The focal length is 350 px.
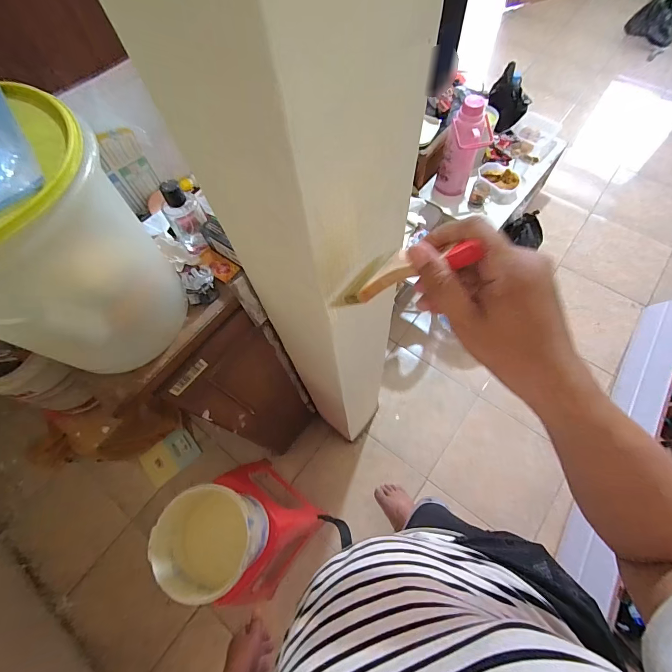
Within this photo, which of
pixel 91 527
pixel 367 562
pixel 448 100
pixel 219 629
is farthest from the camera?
pixel 91 527

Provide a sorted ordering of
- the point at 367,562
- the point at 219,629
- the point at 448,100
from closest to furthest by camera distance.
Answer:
the point at 367,562, the point at 219,629, the point at 448,100

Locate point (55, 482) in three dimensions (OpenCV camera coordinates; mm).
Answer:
(-1210, 630, 1505)

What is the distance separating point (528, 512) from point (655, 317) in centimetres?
90.8

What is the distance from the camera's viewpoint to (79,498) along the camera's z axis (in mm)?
1553

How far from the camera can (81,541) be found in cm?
152.6

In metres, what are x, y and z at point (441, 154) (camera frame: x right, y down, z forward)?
(0.433, -0.746, 1.435)

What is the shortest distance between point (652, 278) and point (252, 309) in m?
1.860

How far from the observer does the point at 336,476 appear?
4.347 feet

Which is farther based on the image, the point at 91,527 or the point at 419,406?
the point at 91,527

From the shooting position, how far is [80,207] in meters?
0.333

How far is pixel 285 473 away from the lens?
143.7cm

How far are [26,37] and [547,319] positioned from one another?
629 millimetres

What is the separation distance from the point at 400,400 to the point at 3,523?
163.1cm

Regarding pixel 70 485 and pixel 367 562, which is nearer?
pixel 367 562

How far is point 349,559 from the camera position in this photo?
0.407m

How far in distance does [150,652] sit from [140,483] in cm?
68.8

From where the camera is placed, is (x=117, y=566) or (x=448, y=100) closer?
(x=117, y=566)

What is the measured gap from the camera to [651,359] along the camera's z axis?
1280mm

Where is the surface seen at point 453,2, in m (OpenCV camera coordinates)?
(0.395, -1.118, 1.170)

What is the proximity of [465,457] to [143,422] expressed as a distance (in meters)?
1.246

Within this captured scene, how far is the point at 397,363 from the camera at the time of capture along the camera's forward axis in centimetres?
147.9

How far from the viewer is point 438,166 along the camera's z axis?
147.3 cm
